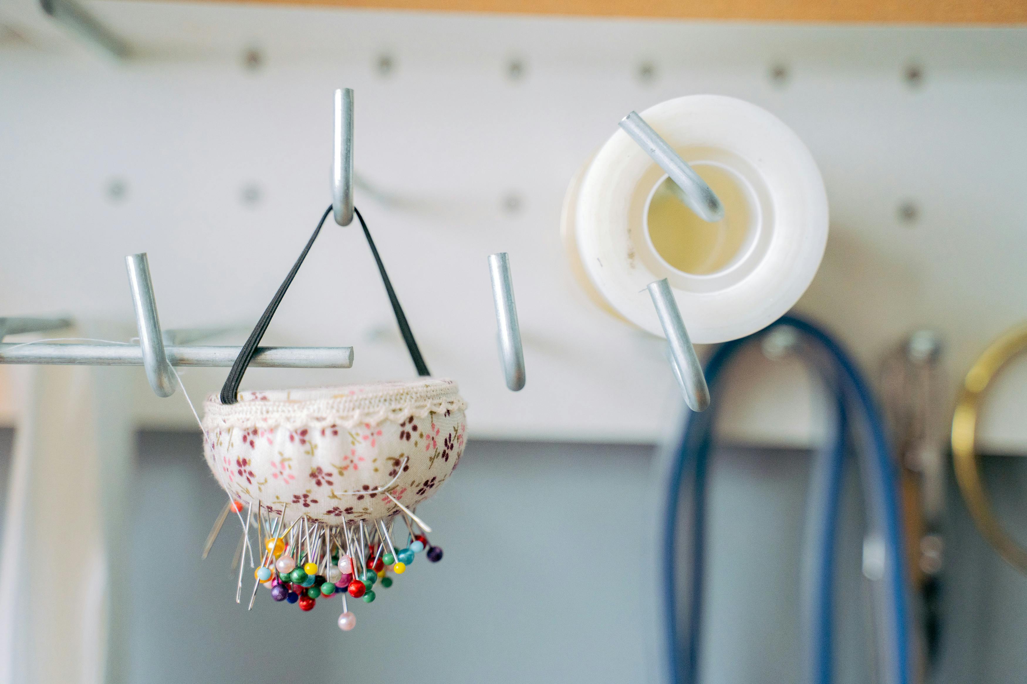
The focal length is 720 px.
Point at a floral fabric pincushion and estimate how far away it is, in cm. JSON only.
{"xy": [337, 446], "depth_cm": 14.8}
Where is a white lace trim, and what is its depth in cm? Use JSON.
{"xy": [333, 406], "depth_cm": 14.8}
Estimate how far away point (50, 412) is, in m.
0.212
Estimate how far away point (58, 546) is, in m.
0.216
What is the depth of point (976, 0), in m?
0.205
